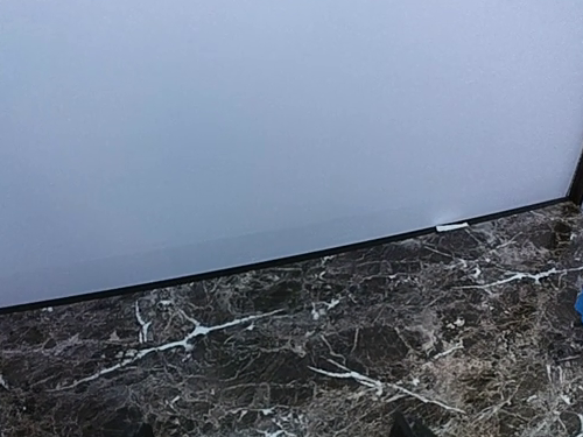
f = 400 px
- is the camera less than 200 mm away from pixel (x=276, y=242)
Answer yes or no.
- No
- Pixel (x=484, y=358) — depth?
- 399 mm
- Let me know the depth of pixel (x=324, y=203).
- 549 mm
- Between pixel (x=324, y=203) and pixel (x=484, y=358), how far is it?
- 290 mm
- Is pixel (x=255, y=303) further away from the camera than pixel (x=514, y=92)? Answer yes or no.
- No
- what depth is pixel (x=126, y=209) at
- 460 mm
- Let me check the distance from pixel (x=126, y=209) to pixel (x=276, y=242).
- 211 mm
- For this image, determine the depth of pixel (x=202, y=69).
- 404 mm
